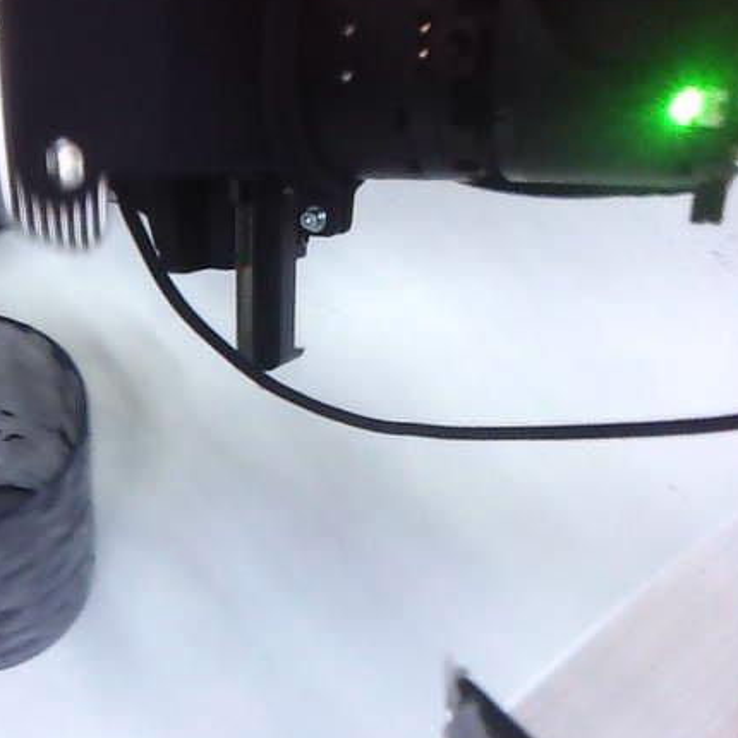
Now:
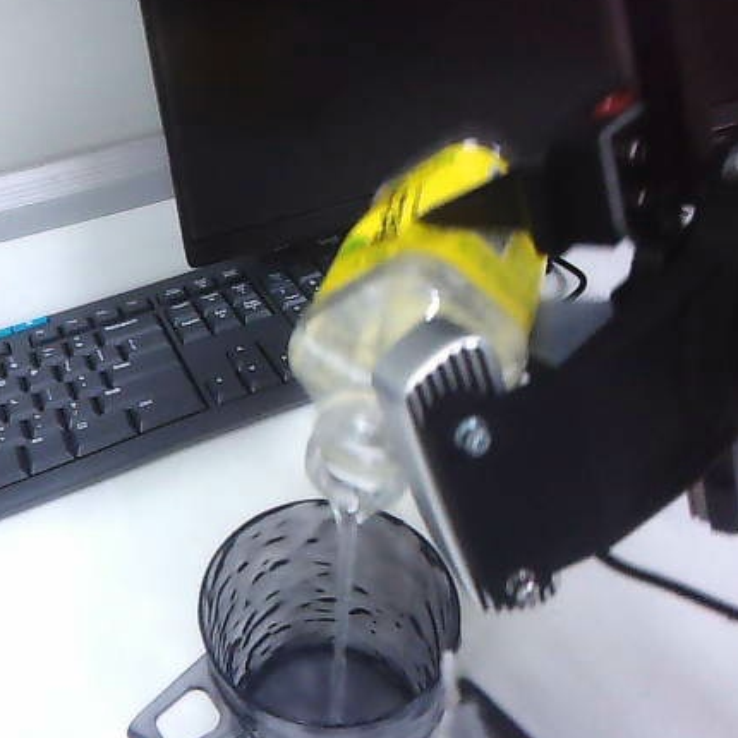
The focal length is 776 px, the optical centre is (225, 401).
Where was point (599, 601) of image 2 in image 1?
[248, 401]
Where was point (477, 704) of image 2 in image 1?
on the gripper
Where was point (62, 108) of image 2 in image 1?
out of view
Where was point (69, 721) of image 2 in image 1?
out of view
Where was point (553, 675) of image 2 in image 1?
[208, 472]
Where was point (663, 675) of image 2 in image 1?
[301, 456]
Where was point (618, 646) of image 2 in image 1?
[264, 437]
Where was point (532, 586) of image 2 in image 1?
moved
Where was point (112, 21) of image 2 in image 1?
out of view
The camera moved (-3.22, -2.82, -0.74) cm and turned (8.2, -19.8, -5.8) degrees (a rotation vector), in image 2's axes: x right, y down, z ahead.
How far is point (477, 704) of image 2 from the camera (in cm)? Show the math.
In image 1: it moves with the camera, so can't triangulate
Depth ≈ 8.8 cm
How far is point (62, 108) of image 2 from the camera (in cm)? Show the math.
In image 1: out of view, so can't triangulate
Depth ≈ 43.8 cm
